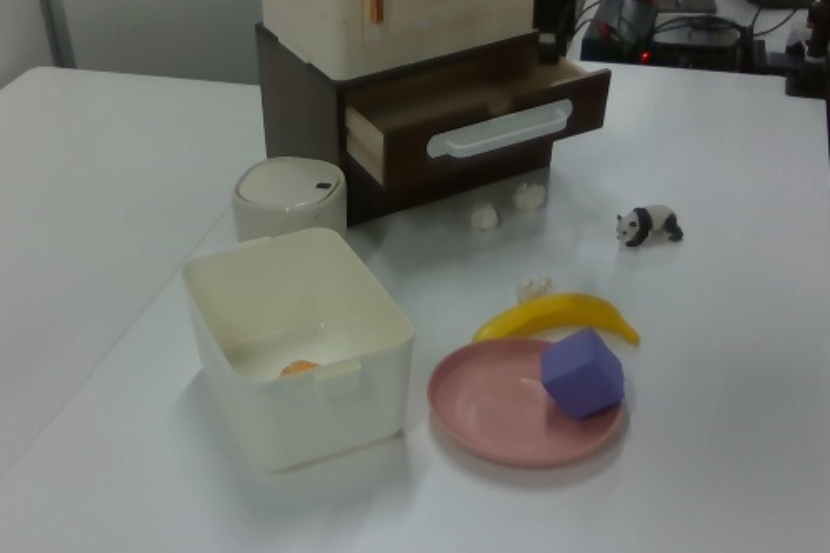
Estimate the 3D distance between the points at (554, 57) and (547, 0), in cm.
6.6
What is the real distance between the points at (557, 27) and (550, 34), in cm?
2.3
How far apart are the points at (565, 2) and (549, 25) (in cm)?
3.7
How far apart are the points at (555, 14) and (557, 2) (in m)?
0.012
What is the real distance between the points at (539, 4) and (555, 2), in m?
0.017
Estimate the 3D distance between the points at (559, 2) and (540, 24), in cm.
2.8
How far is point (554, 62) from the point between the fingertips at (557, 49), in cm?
5.0
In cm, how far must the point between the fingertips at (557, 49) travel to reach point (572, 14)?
5.1
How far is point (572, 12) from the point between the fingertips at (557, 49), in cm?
5.2
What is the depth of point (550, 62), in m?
1.087
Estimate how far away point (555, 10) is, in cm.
103.2
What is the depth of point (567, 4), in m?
1.054
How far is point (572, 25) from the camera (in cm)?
114.9
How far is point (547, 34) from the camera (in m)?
1.064
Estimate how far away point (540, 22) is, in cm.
104.5
